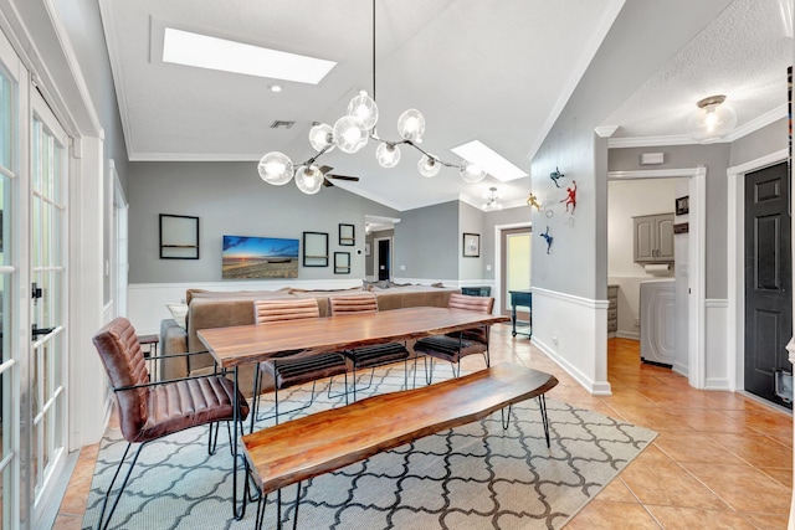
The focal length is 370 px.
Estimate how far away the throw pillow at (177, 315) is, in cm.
310.7
